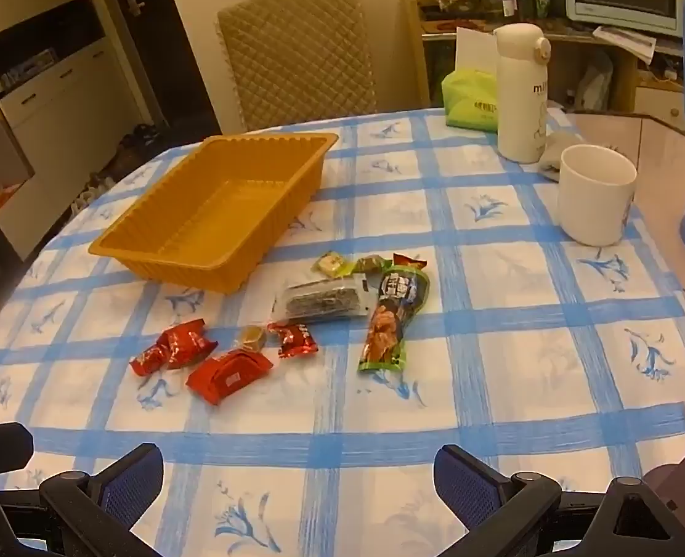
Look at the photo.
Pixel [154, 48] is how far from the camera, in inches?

~113.1 in

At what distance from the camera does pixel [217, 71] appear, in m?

~1.477 m

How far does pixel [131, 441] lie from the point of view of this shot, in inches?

~13.9 in

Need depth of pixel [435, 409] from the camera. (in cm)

~33.4 cm

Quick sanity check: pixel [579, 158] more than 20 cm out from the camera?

yes

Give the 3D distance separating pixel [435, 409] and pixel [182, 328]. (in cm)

~23.6 cm

